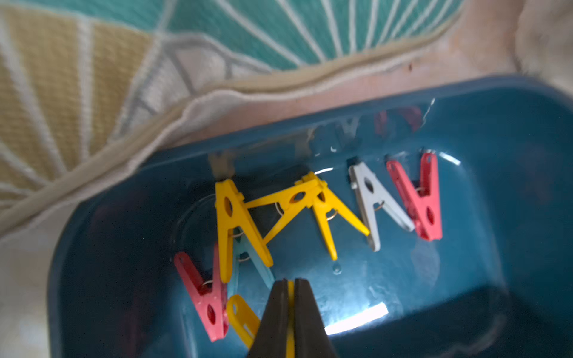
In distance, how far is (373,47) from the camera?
0.234 feet

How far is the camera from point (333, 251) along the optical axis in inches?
5.41

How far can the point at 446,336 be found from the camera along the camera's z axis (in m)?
0.138

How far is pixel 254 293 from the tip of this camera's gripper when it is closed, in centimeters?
5.4

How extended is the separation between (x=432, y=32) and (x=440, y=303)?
0.157 meters

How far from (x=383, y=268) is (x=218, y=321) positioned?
11.3cm

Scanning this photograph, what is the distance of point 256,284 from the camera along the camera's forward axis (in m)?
0.138

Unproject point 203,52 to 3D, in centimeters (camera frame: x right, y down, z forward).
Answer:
(-2.3, -3.2, 5.5)

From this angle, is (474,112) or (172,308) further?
(172,308)

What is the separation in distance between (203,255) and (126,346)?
53 millimetres

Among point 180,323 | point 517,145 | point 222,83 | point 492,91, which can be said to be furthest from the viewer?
point 180,323

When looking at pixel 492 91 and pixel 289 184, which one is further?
pixel 289 184

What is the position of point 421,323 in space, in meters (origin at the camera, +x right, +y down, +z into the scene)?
(0.091, 0.094, 0.138)

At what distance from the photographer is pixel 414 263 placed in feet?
0.465

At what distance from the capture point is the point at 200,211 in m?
0.139

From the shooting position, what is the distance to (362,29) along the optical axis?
6.5cm

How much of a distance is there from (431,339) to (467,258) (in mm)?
58

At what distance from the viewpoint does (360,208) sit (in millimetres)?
140

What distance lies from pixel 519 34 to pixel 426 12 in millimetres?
154

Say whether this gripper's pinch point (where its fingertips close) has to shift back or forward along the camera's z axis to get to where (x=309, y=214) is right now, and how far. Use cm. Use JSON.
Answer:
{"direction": "forward", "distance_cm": 4.8}

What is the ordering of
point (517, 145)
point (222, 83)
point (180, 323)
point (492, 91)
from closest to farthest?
point (222, 83) → point (492, 91) → point (517, 145) → point (180, 323)

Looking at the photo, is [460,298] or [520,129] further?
[460,298]

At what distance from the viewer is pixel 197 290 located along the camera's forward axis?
5.08 inches

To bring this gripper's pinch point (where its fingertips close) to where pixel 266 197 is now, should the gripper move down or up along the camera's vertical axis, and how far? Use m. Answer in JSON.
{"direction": "up", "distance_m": 0.037}

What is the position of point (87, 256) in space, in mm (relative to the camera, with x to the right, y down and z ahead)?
(-86, 32, 85)

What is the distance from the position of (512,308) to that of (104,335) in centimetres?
24.2

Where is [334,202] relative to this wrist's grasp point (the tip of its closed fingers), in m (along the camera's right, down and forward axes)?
(0.030, -0.034, 0.040)
